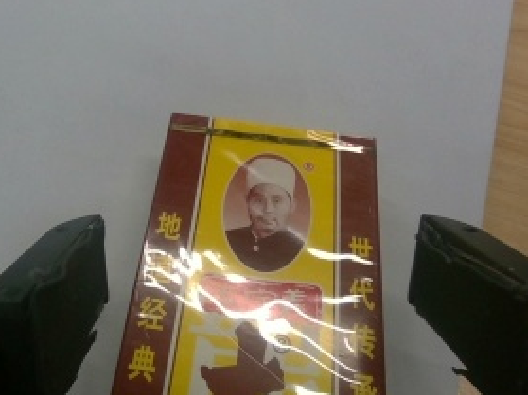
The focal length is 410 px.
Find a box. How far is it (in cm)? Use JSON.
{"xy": [252, 360], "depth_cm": 8.9}
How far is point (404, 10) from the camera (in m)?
0.173
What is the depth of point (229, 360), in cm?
8.9
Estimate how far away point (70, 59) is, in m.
0.158
